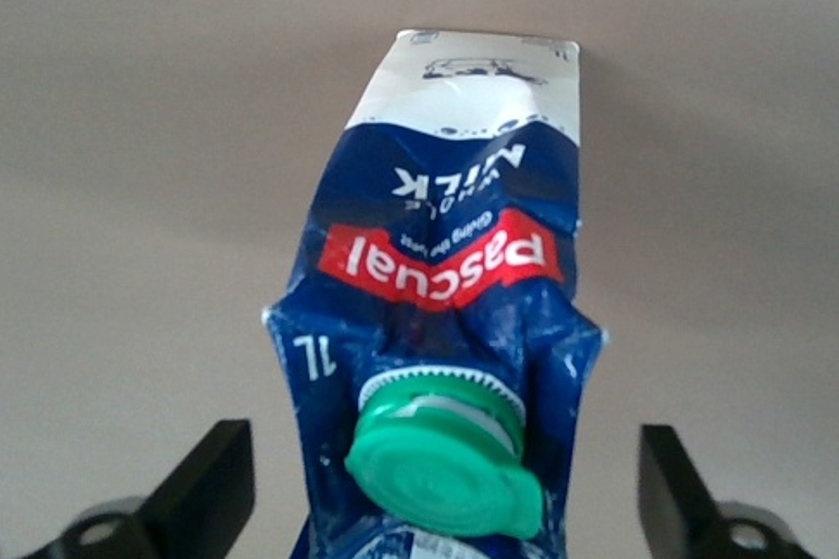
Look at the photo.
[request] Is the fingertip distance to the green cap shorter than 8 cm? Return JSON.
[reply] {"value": true}
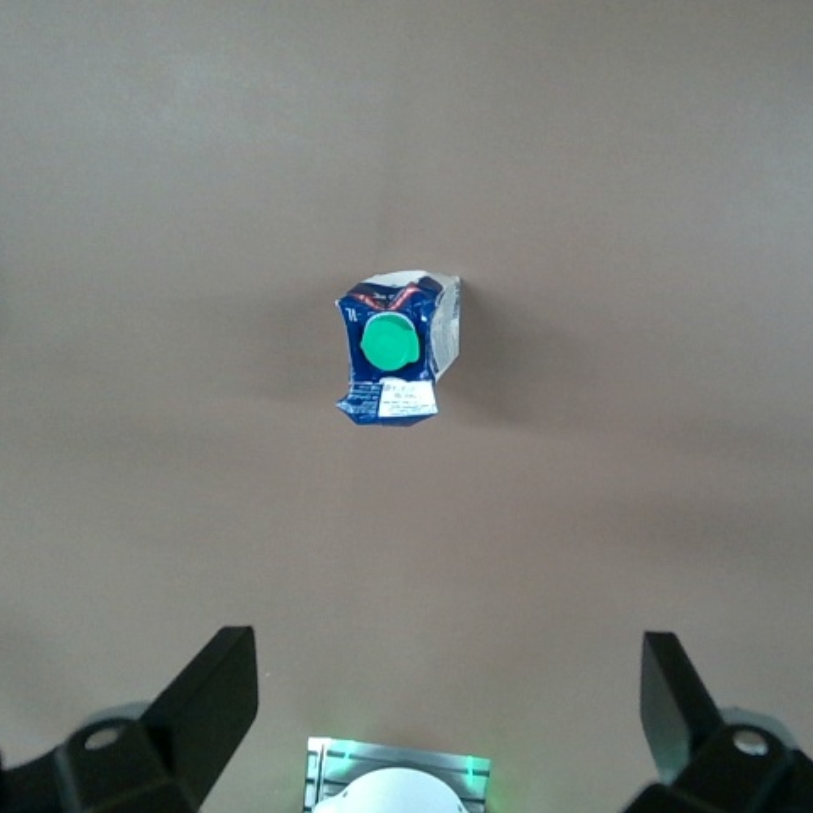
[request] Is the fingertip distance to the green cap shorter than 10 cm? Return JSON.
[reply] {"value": false}
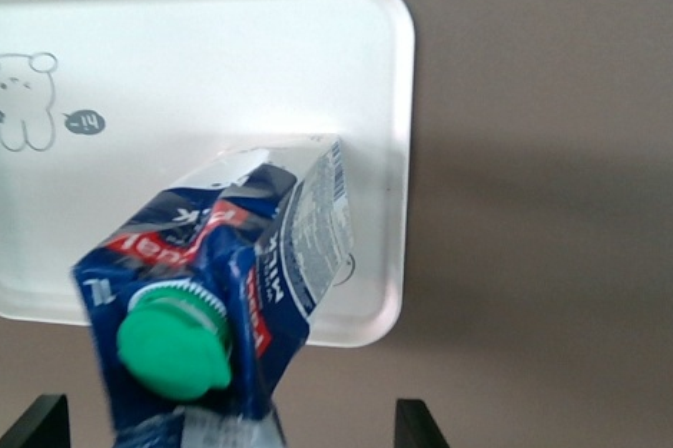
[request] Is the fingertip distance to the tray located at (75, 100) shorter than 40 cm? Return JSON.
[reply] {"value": true}
